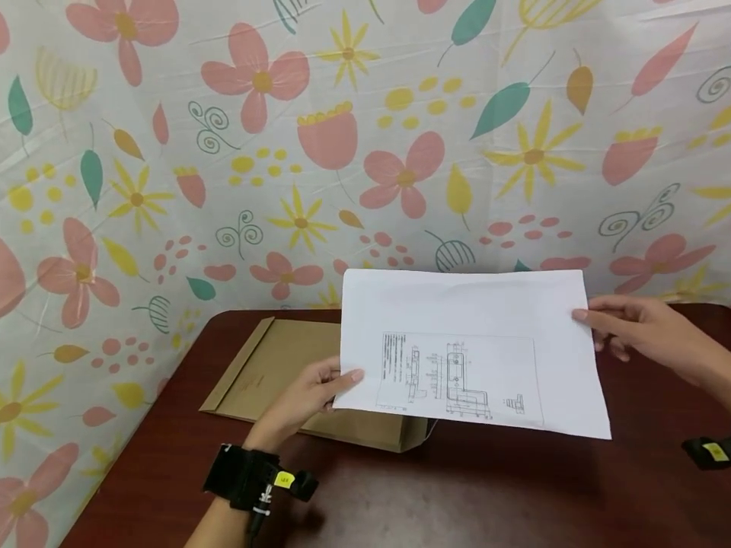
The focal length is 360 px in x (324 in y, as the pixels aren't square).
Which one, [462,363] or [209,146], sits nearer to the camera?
[462,363]

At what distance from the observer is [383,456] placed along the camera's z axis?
50.0 cm

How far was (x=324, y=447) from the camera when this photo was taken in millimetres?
516

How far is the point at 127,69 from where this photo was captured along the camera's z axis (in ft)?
1.567

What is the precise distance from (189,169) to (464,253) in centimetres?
49.0

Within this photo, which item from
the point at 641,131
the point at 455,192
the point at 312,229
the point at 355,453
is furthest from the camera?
the point at 312,229

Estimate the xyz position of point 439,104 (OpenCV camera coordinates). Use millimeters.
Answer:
(97, -247, 481)

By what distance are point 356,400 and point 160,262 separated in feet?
1.489

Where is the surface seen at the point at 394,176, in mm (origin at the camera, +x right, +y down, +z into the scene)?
(44, -163, 549)

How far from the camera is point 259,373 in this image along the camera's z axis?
2.104 feet

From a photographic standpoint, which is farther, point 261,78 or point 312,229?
point 312,229

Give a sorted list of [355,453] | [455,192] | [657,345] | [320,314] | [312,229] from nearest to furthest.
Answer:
[657,345] < [355,453] < [455,192] < [312,229] < [320,314]

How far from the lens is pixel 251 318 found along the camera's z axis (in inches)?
32.71

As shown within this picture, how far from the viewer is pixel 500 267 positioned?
633 mm

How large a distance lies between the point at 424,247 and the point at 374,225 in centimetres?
10.2

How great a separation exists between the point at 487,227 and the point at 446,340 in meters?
0.229

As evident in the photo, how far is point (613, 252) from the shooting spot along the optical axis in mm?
579

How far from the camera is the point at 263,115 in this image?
512 millimetres

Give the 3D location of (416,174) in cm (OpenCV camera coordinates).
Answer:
(7.6, -16.6, 54.6)

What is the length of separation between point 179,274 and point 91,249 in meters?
0.219

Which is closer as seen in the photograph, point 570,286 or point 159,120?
point 570,286

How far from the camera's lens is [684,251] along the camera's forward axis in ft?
1.922

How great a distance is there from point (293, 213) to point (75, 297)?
1.084 ft
